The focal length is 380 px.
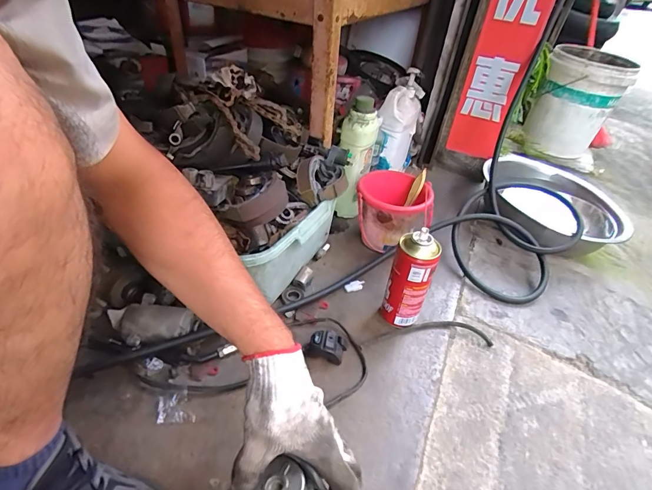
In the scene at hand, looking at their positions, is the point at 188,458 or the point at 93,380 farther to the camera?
the point at 93,380

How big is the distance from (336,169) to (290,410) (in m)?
0.464

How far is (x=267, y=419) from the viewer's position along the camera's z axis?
32.5 cm

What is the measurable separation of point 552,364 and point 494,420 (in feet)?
0.601

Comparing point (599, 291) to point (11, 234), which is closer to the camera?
point (11, 234)

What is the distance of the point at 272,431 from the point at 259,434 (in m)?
0.011

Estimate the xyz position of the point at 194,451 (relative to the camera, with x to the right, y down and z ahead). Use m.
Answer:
(-0.164, 0.257, 0.471)

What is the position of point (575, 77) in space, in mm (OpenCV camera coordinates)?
(971, -651, 1471)

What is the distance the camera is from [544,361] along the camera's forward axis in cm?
65.7

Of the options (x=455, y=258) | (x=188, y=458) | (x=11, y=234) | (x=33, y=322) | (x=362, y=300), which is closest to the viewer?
(x=11, y=234)

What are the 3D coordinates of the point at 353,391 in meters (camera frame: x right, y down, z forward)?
(0.040, 0.214, 0.554)

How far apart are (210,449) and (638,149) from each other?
2.580 meters

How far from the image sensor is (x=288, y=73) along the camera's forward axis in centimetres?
115.3

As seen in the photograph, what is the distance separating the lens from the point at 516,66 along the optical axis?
0.931m

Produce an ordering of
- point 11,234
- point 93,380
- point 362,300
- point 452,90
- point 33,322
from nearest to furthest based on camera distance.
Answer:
point 11,234, point 33,322, point 93,380, point 362,300, point 452,90

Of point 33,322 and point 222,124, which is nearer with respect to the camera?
point 33,322

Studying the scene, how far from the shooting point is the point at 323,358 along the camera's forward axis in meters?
0.592

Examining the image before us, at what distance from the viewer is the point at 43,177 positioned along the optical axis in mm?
164

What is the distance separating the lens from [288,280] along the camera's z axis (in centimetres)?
69.5

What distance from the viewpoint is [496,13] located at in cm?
96.3

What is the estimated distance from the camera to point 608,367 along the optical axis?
67.6 centimetres

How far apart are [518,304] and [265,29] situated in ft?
3.595

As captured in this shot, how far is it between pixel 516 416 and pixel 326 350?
0.303 metres
